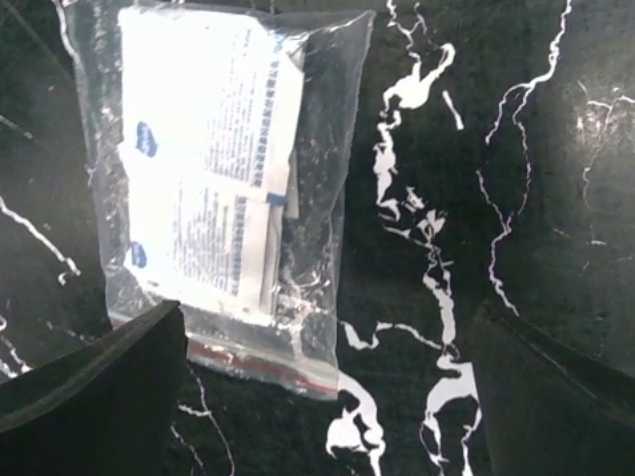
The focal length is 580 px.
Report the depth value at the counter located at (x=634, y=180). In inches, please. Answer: 6.0
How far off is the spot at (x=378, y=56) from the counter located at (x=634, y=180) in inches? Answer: 3.0
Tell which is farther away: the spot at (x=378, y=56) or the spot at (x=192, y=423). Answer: spot at (x=192, y=423)
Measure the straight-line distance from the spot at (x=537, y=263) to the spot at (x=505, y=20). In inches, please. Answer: 2.7
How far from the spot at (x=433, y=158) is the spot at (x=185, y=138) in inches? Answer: 2.9
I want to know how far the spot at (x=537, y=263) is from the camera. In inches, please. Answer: 6.6
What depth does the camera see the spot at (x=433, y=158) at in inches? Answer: 6.4
